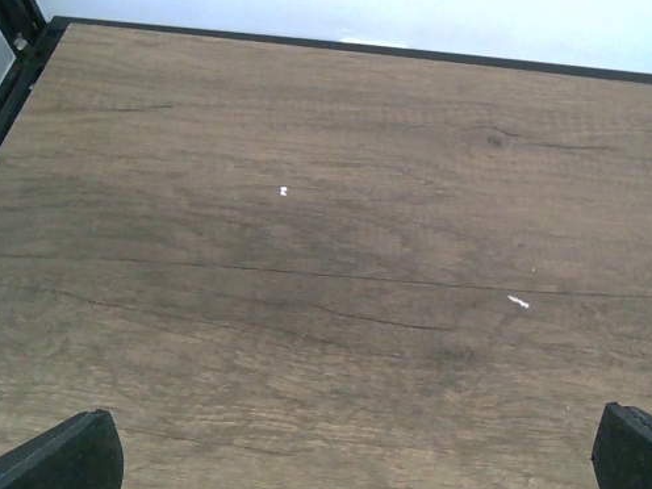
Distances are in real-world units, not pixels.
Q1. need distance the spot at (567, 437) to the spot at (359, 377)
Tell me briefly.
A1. Best guess: 0.127 m.

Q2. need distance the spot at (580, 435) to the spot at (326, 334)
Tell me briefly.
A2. Best guess: 0.163 m.

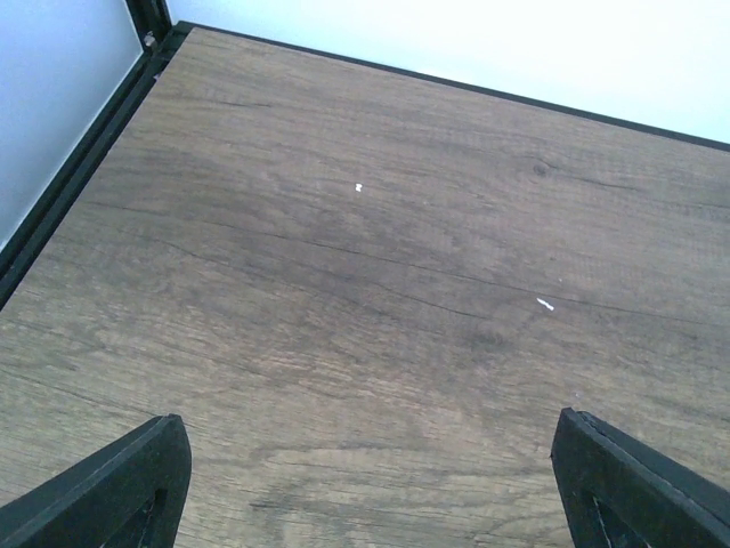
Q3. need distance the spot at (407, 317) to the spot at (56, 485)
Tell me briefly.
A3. Best guess: 0.281 m.

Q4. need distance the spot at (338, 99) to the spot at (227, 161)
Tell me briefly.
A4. Best guess: 0.131 m.

